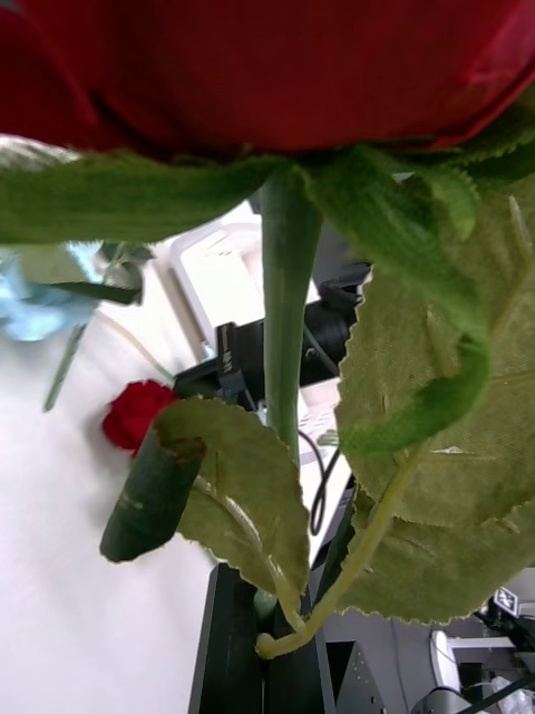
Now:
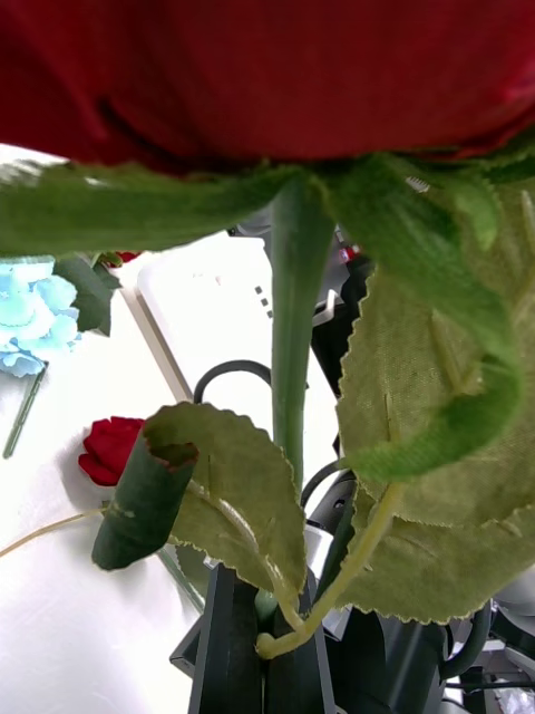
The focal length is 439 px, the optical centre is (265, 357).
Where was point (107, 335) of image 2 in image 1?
[140, 303]
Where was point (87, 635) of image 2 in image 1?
[117, 583]
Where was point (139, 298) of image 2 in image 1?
[170, 271]
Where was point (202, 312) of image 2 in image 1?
[228, 290]
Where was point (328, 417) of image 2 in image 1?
hidden
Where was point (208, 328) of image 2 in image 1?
[234, 305]
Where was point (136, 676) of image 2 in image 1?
[160, 626]
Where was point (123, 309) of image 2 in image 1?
[154, 280]
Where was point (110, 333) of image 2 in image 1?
[142, 302]
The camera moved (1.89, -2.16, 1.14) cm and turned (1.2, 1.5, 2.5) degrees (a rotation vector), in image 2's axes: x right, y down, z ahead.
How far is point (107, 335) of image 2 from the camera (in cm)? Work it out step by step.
In image 1: (140, 303)
Lens distortion: small
Without the rotation = (140, 303) rotated by (-1.2, -1.5, -2.5) degrees = (126, 318)
Shift in x = 126 − 107 = 19 px
Pixels from centre = 126 − 265 = -139 px
Depth = (focal length × move right − pixels from centre × move ahead) ÷ shift = (439 × 1.89 − (-139) × 1.14) ÷ 19 = (829.71 − (-158.46)) ÷ 19 = 988.17 ÷ 19 = 52.0 cm
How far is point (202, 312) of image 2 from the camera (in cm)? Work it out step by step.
In image 1: (228, 290)
Lens distortion: small
Without the rotation = (228, 290) rotated by (-1.2, -1.5, -2.5) degrees = (214, 301)
Shift in x = 214 − 202 = 12 px
Pixels from centre = 214 − 265 = -51 px
Depth = (focal length × move right − pixels from centre × move ahead) ÷ shift = (439 × 1.89 − (-51) × 1.14) ÷ 12 = (829.71 − (-58.14)) ÷ 12 = 887.85 ÷ 12 = 74.0 cm
